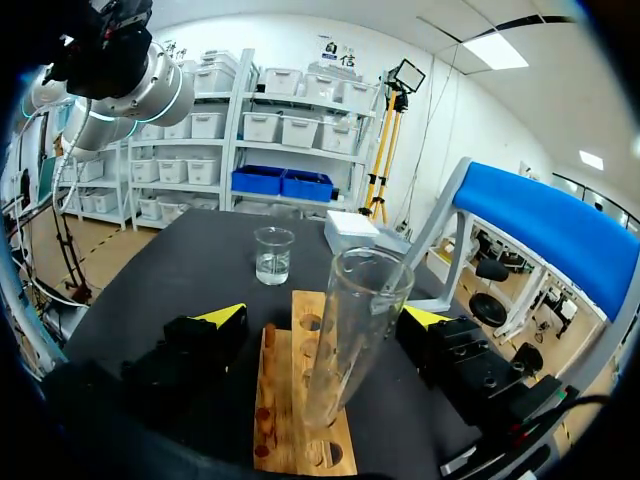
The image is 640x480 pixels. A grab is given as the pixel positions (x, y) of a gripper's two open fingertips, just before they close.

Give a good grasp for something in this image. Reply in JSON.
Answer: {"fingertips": [[247, 249], [298, 252]]}

